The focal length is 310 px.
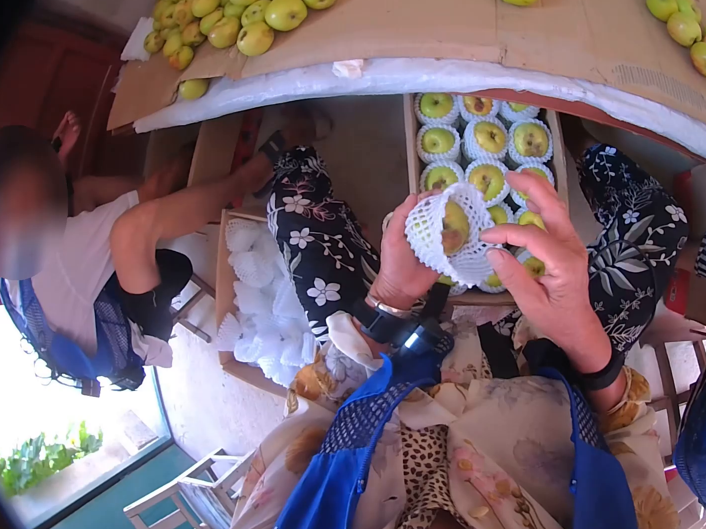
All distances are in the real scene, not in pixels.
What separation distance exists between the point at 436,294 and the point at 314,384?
0.264 meters

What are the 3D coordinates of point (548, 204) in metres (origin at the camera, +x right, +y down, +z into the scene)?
(0.144, -0.047, 0.193)

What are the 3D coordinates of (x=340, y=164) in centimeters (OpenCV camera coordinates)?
(-4.2, -28.4, 84.4)

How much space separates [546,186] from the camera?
201 mm

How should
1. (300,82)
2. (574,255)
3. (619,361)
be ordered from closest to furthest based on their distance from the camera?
(574,255), (619,361), (300,82)

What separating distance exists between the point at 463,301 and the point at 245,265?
1.476ft

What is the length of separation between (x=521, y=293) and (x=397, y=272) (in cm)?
14.0

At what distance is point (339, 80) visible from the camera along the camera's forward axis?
14.13 inches

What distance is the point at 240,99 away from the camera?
1.396 feet

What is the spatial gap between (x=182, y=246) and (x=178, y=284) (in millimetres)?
335

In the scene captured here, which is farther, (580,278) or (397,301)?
(397,301)

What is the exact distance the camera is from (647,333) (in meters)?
0.521

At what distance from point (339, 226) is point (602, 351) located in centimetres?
42.0

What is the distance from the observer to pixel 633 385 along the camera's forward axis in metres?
0.196

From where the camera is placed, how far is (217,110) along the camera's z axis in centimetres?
45.1

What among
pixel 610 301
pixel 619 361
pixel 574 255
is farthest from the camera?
pixel 610 301

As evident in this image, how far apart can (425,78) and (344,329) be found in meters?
0.313

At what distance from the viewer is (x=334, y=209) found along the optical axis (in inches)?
20.45

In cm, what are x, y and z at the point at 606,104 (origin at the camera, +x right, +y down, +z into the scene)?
(28.7, -19.8, 23.1)

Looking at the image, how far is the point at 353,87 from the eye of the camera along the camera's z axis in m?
0.362

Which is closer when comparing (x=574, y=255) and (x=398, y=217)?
(x=574, y=255)

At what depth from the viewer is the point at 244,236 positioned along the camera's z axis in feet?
2.183

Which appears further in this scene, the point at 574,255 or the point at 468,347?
the point at 468,347
